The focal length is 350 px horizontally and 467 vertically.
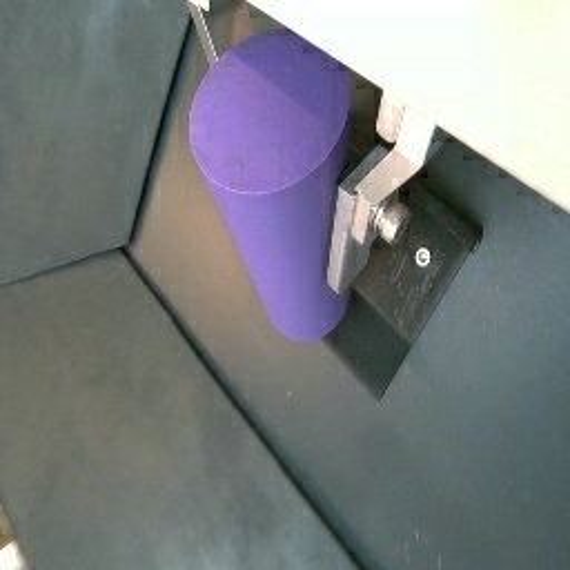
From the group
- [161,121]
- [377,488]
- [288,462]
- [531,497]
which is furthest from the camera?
[161,121]

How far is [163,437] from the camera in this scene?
0.337 meters

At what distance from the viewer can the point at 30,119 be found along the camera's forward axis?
0.338 meters

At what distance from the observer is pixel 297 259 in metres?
0.135

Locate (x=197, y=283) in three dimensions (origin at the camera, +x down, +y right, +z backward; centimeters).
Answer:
(-0.1, -8.5, -36.4)

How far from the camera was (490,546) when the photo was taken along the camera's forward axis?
24.9 centimetres

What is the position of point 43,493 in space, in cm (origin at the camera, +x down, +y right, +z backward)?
(14.8, -22.2, -32.5)

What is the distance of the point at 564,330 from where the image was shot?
0.213m

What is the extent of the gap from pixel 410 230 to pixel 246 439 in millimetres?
208

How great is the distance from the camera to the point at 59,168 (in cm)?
36.0

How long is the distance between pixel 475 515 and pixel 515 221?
0.160 meters

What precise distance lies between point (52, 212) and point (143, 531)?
26.9cm

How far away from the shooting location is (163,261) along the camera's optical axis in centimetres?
38.6

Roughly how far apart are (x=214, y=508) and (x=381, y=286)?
21.1 cm

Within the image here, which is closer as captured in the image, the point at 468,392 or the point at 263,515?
the point at 468,392

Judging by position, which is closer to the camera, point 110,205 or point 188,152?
point 188,152

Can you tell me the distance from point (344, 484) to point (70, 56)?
38.5 cm

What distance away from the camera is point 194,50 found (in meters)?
0.329

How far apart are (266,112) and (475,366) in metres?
0.208

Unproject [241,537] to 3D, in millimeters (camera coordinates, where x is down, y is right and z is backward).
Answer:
(168, -33, -305)

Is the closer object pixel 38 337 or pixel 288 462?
pixel 288 462

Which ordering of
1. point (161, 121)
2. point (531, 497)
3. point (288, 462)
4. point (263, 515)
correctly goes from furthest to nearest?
point (161, 121) → point (288, 462) → point (263, 515) → point (531, 497)

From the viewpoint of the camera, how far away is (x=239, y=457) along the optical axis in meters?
0.328
